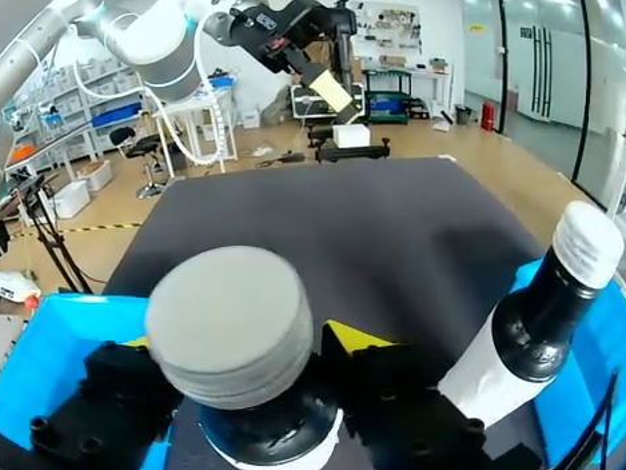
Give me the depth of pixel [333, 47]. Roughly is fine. 204 cm from the camera.
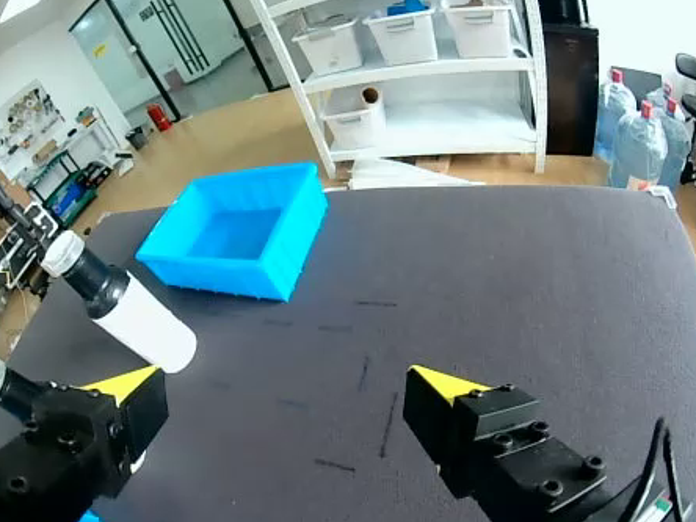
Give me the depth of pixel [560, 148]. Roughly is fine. 136 cm from the camera.
